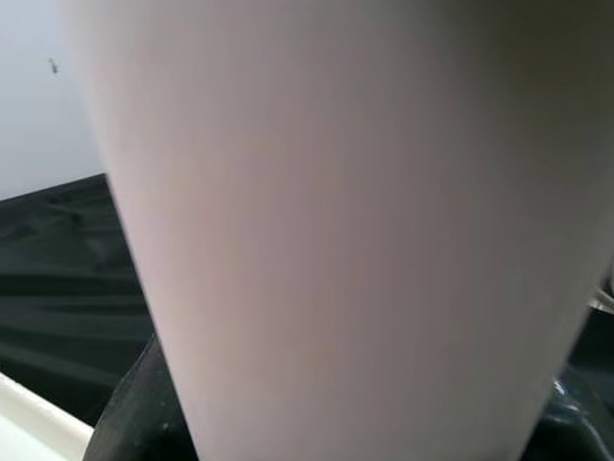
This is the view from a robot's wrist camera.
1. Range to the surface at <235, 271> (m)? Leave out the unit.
0.048
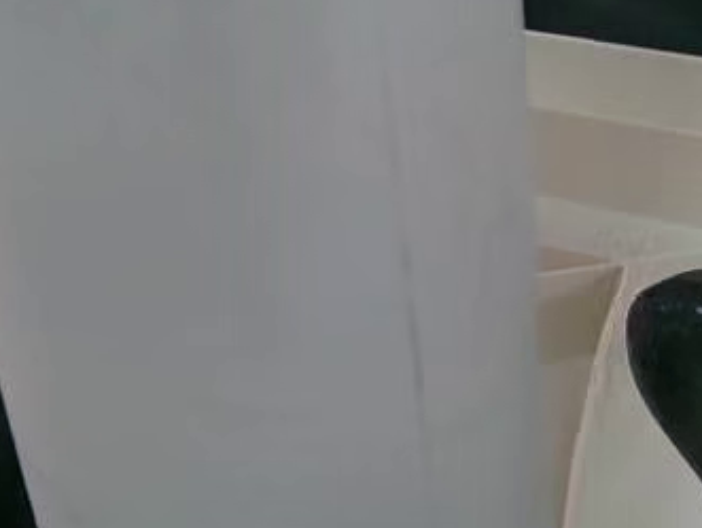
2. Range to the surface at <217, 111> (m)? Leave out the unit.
0.053
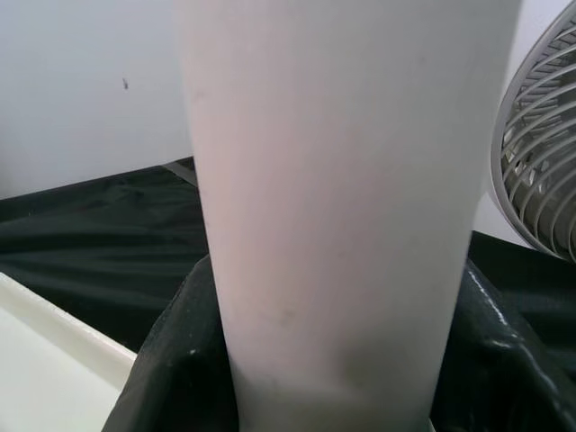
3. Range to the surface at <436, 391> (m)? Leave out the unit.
0.061
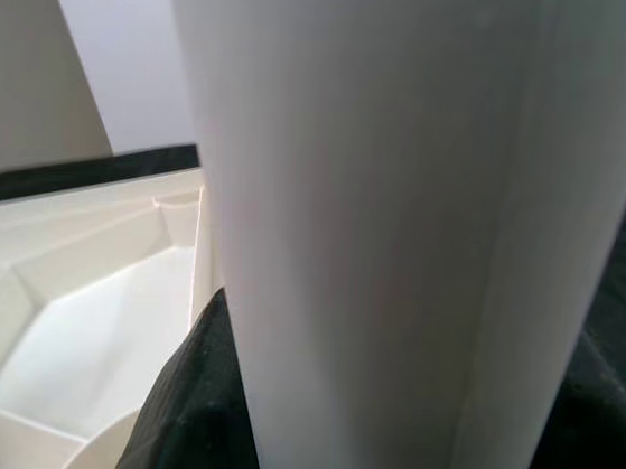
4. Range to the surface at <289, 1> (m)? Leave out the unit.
0.044
